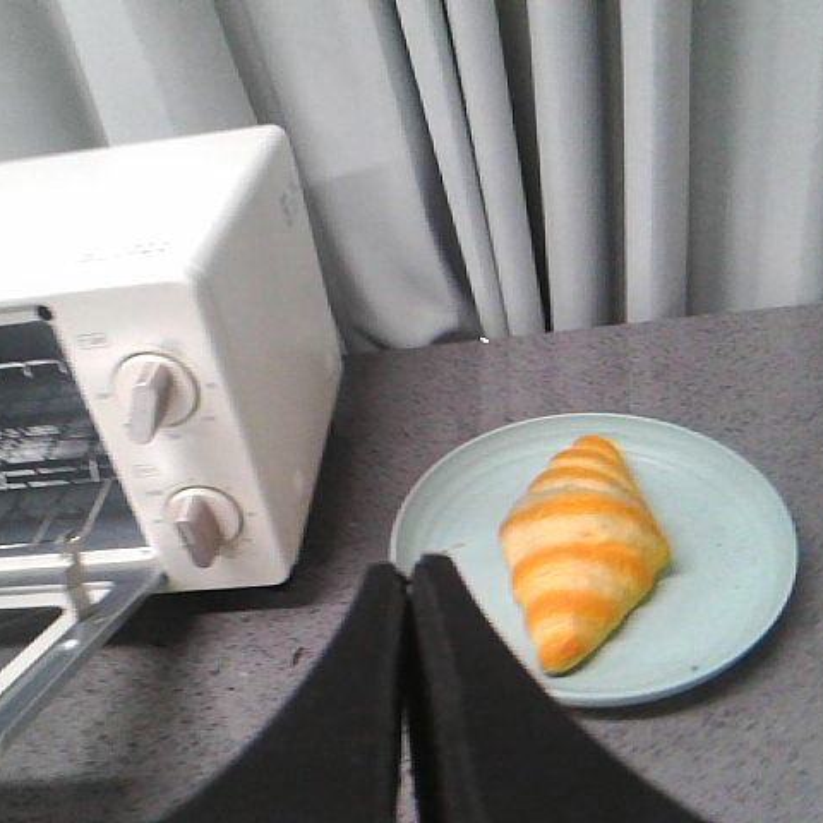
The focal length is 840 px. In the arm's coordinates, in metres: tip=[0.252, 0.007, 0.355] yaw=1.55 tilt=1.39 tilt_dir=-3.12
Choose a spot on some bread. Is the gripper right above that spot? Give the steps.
Bread: pixel (582, 546)
Spot straight below the gripper: below the picture
Offset right in the picture ~ 0.043 m
Offset up in the picture ~ 0.220 m
Picture right, in the arm's axes = (cos(yaw), sin(yaw)) = (cos(1.55), sin(1.55)) = (0.021, 1.000)
Picture up, in the arm's axes = (-sin(yaw), cos(yaw)) = (-1.000, 0.021)
Move = offset right * picture right + offset up * picture up = 0.043 * (0.021, 1.000) + 0.220 * (-1.000, 0.021) = (-0.219, 0.048) m
Goal = tip + move = (0.252, 0.007) + (-0.219, 0.048) = (0.033, 0.055) m
Distance to move = sqrt((-0.219)**2 + 0.048**2) = 0.224 m
Lined up (within 0.02 m)? 0.224 >= 0.02, so no
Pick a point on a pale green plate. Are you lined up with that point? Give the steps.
Pale green plate: pixel (715, 515)
Spot straight below the gripper: below the picture
Offset right in the picture ~ 0.120 m
Offset up in the picture ~ 0.266 m
Picture right, in the arm's axes = (cos(yaw), sin(yaw)) = (cos(1.55), sin(1.55)) = (0.021, 1.000)
Picture up, in the arm's axes = (-sin(yaw), cos(yaw)) = (-1.000, 0.021)
Move = offset right * picture right + offset up * picture up = 0.120 * (0.021, 1.000) + 0.266 * (-1.000, 0.021) = (-0.263, 0.126) m
Goal = tip + move = (0.252, 0.007) + (-0.263, 0.126) = (-0.011, 0.133) m
Distance to move = sqrt((-0.263)**2 + 0.126**2) = 0.292 m
Lined up (within 0.02 m)? 0.292 >= 0.02, so no
